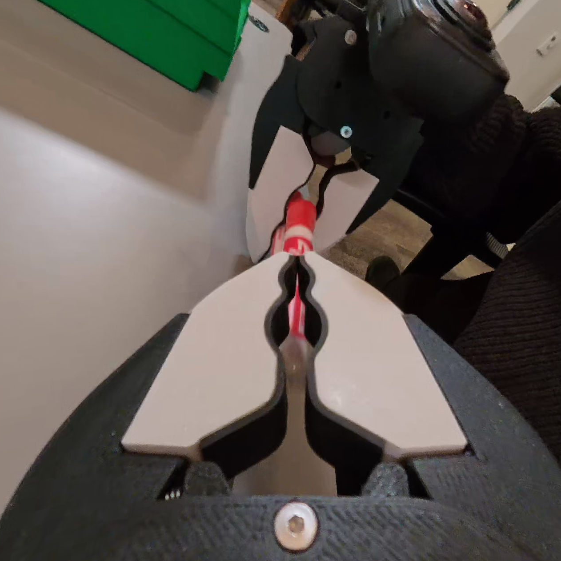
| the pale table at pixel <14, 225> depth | 19cm |
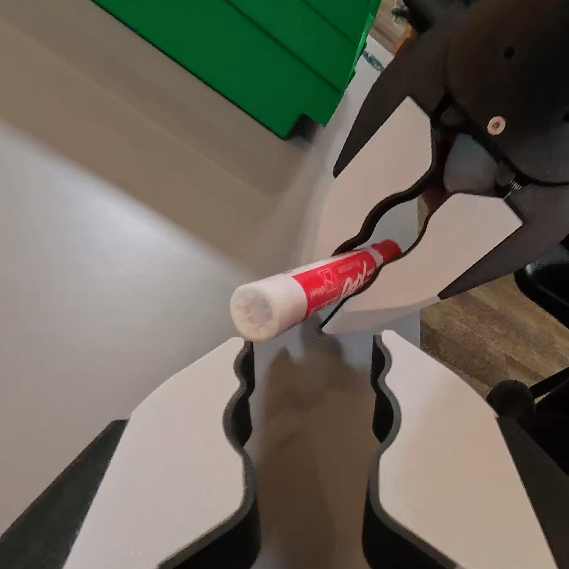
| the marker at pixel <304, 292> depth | 14cm |
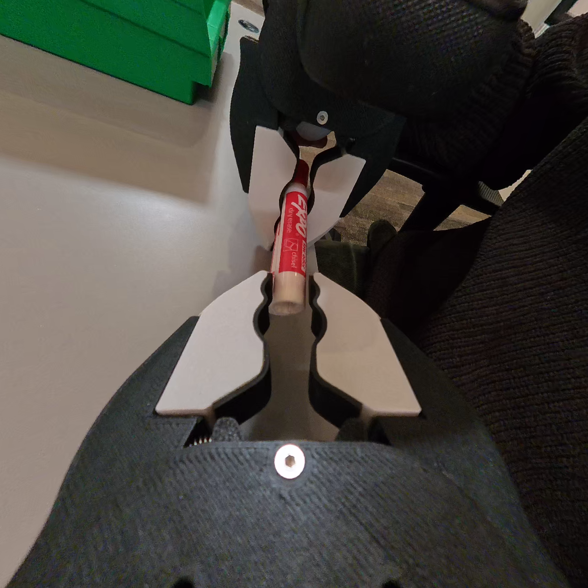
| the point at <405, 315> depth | 24cm |
